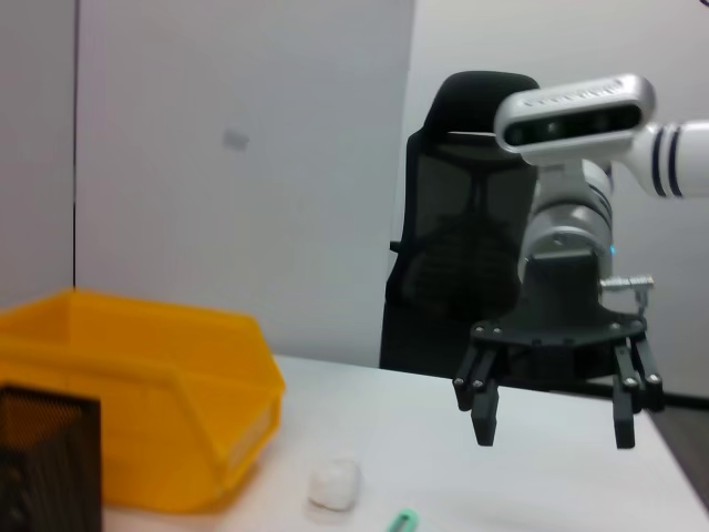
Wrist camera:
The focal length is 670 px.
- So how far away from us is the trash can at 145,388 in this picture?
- 46.8 cm from the camera.
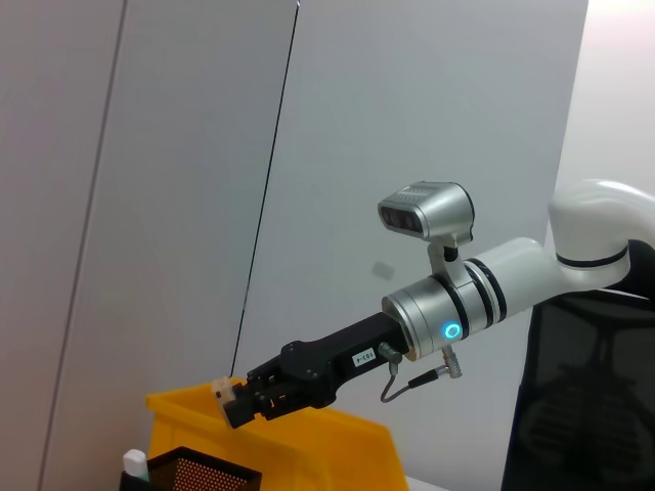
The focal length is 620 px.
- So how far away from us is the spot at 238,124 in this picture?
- 78.8 cm from the camera.
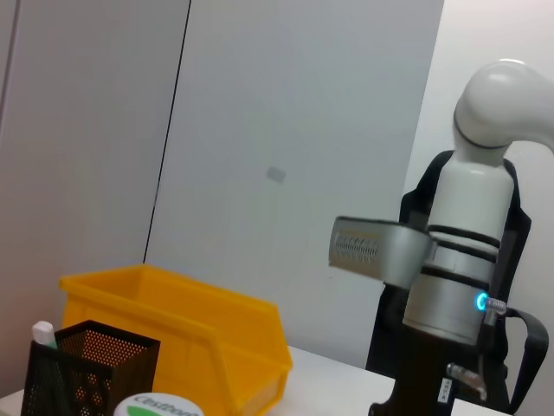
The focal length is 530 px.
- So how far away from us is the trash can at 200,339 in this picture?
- 46.9 cm from the camera.
